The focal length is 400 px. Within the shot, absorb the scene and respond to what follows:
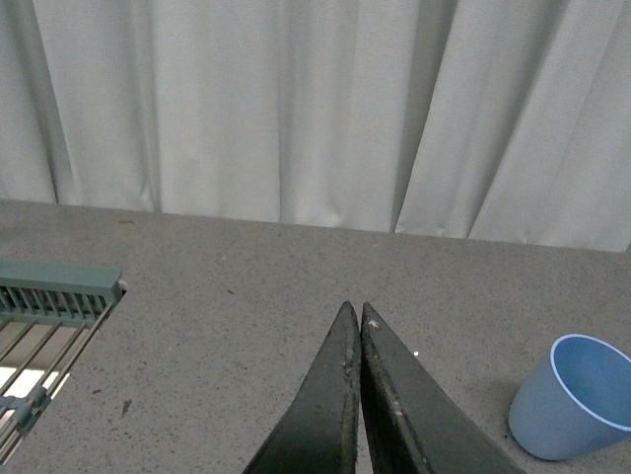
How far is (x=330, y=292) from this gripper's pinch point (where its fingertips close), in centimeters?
42.6

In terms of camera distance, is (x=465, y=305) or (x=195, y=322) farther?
(x=465, y=305)

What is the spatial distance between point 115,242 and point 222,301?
0.715ft

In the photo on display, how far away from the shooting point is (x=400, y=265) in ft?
1.923

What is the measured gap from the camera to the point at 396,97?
53.9 centimetres

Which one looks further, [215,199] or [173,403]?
[215,199]

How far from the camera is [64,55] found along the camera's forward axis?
529mm

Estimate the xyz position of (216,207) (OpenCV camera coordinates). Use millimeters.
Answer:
(-164, -59, 658)

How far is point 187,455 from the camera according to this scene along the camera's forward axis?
33.5 cm

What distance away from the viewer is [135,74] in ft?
1.833

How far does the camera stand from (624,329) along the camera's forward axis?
1.662 feet

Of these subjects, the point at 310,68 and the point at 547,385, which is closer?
the point at 547,385

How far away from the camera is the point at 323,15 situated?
0.499m

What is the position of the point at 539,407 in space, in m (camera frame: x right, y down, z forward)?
(0.190, 0.138, 0.329)

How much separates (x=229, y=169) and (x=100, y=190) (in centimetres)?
22.7

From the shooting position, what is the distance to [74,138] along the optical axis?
1.945ft

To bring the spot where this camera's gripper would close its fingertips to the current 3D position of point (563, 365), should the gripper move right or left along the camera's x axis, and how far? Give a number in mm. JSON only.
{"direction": "right", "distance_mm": 218}

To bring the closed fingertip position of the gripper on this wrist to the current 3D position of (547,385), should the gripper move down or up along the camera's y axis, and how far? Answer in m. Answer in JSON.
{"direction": "down", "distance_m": 0.098}

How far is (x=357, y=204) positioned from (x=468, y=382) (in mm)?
319

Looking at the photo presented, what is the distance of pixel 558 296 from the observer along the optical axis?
552mm

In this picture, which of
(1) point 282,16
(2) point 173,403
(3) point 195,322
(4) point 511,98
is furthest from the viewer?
(4) point 511,98

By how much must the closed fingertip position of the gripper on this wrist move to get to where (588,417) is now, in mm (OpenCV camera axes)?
(195, 112, 191)

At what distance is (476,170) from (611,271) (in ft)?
0.881

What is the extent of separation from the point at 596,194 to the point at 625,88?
0.155 metres

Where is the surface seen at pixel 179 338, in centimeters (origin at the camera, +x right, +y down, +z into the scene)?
(-15.3, 10.7, 44.4)

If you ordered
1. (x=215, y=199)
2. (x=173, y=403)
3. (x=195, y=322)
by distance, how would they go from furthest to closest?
(x=215, y=199) > (x=195, y=322) > (x=173, y=403)

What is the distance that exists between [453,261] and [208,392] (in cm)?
40.4
